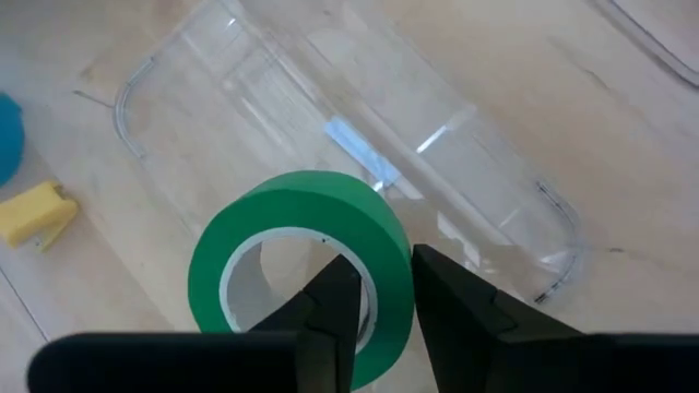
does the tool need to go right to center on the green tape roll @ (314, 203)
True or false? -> False.
